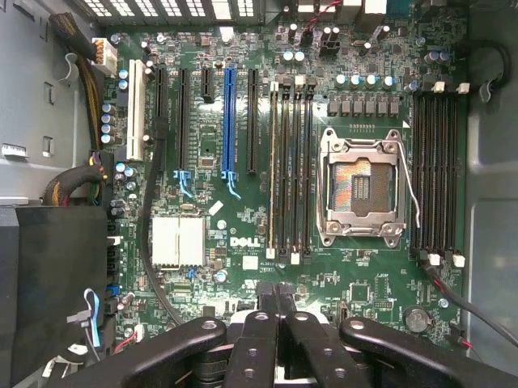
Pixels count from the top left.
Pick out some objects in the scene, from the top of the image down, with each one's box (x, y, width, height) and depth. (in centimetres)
1. green computer motherboard: [107, 10, 360, 336]; 27.3 cm
2. black cable: [458, 39, 54, 52]; 27.3 cm
3. white PCI slot: [126, 60, 20, 101]; 27.1 cm
4. black expansion slot: [155, 65, 14, 107]; 27.6 cm
5. blue PCI slot: [221, 67, 20, 133]; 26.8 cm
6. black RAM slot: [201, 68, 13, 35]; 27.7 cm
7. black RAM slot: [176, 69, 14, 102]; 27.8 cm
8. black RAM slot: [247, 70, 13, 104]; 27.7 cm
9. black expansion slot: [277, 77, 14, 182]; 27.7 cm
10. black expansion slot: [302, 78, 14, 185]; 26.2 cm
11. black RAM slot: [267, 91, 11, 159]; 25.9 cm
12. silver CPU socket: [316, 128, 92, 120]; 27.7 cm
13. black cable: [422, 264, 96, 84]; 25.4 cm

